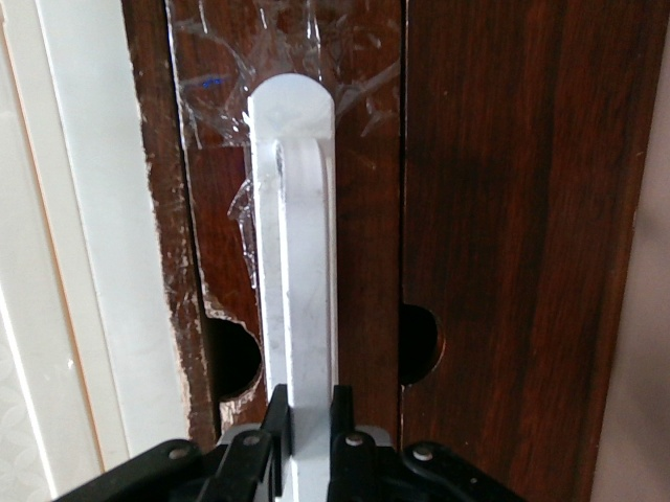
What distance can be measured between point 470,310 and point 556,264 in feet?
0.153

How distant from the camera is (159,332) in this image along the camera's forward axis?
0.171 metres

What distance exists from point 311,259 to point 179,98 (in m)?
0.073

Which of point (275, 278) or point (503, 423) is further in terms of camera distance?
point (503, 423)

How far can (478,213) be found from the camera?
176 millimetres

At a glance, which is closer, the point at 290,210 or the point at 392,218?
the point at 290,210

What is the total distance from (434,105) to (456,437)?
0.527 feet

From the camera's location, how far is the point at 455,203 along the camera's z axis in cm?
17.3

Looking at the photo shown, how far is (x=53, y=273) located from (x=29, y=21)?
88mm

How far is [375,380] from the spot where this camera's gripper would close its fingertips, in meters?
0.035

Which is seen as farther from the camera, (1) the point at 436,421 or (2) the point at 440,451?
(1) the point at 436,421

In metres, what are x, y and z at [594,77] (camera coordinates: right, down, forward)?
(0.109, -0.076, 0.171)

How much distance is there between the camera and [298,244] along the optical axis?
0.441 ft

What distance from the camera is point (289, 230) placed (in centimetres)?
13.3

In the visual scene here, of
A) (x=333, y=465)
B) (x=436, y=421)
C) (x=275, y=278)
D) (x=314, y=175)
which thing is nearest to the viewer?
(x=333, y=465)

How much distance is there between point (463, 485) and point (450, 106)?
133mm

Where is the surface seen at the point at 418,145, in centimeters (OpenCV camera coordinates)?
(3.2, -4.5, 16.3)

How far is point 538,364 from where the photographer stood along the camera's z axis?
0.203 metres

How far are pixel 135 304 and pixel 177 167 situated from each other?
61 millimetres

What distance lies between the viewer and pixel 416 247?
17.4 cm

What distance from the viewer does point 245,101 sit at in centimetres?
14.3

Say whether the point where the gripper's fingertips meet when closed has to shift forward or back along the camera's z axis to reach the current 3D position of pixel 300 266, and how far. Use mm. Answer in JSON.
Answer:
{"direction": "back", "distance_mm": 28}

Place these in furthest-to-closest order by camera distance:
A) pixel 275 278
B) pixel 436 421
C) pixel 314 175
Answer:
pixel 436 421 > pixel 275 278 > pixel 314 175

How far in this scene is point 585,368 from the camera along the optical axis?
208 mm

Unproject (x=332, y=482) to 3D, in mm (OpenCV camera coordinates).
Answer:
(-1, 50, 90)

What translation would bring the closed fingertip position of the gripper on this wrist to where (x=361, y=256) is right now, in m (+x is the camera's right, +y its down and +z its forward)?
(0.022, -0.052, 0.004)

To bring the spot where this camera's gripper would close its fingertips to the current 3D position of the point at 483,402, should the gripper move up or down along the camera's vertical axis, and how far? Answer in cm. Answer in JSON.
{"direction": "down", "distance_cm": 2.1}
